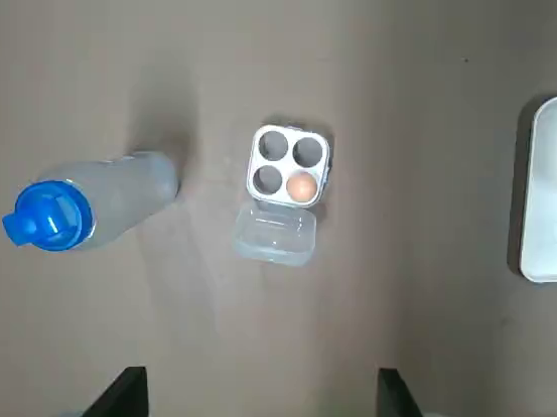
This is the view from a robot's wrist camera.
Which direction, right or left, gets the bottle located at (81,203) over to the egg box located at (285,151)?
right
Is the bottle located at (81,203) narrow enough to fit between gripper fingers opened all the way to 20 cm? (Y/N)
Y
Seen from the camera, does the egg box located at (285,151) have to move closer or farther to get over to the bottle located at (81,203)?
closer
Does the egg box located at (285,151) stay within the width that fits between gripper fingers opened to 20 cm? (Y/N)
Y
